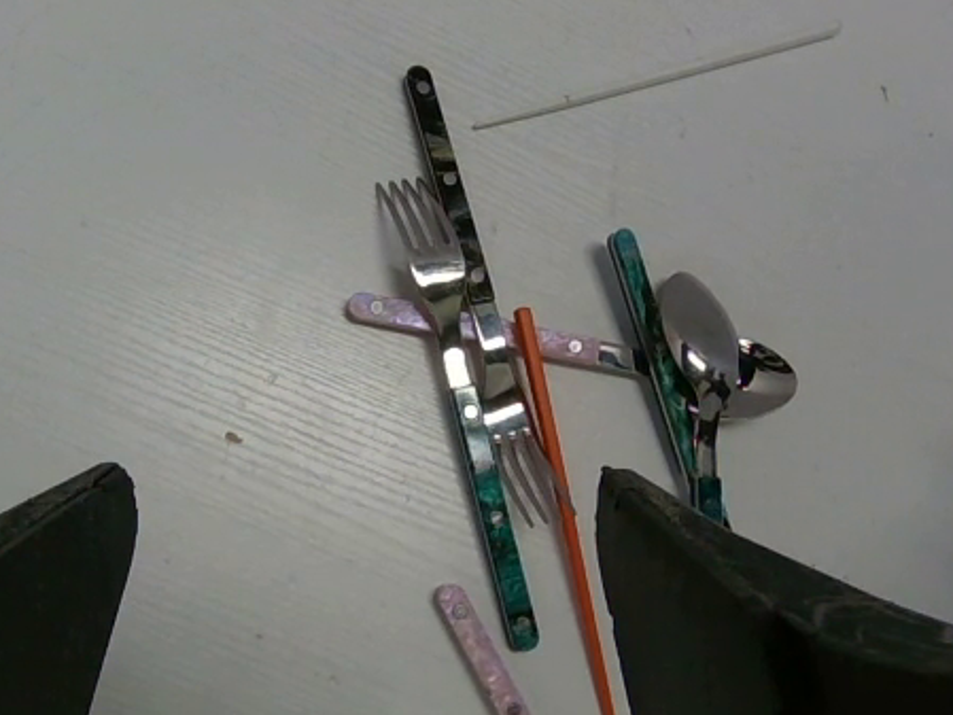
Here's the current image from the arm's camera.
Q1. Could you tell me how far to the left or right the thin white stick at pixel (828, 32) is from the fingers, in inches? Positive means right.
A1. 9.6

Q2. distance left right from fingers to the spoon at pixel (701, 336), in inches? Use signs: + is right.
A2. 5.7

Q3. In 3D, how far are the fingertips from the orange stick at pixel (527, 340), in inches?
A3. 8.9

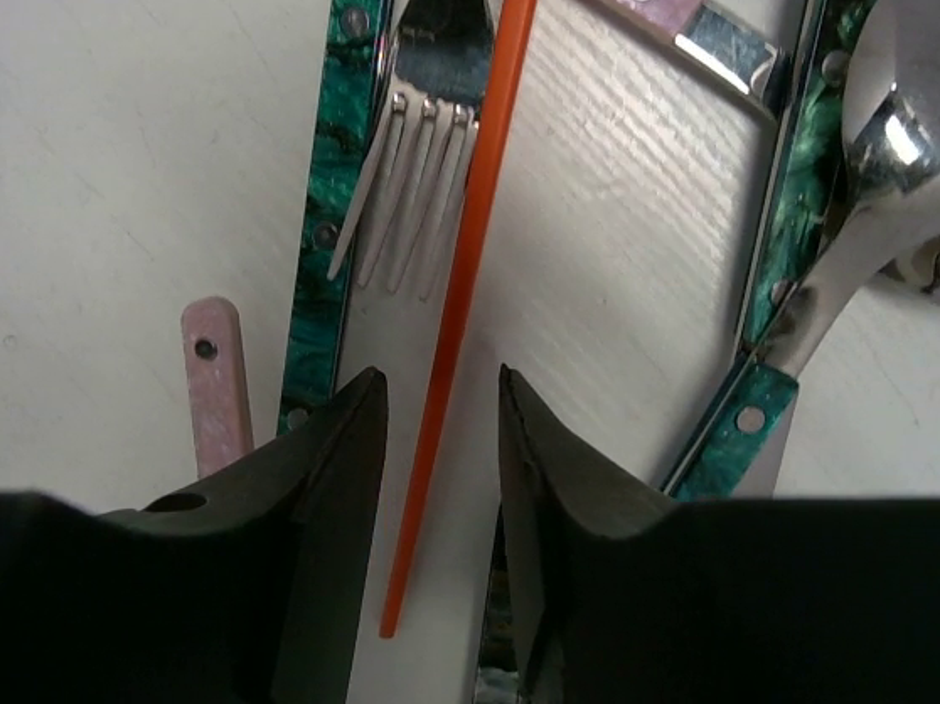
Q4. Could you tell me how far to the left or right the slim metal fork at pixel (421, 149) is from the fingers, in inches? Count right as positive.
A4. -0.2

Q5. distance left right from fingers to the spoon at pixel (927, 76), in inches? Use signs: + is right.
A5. 3.7

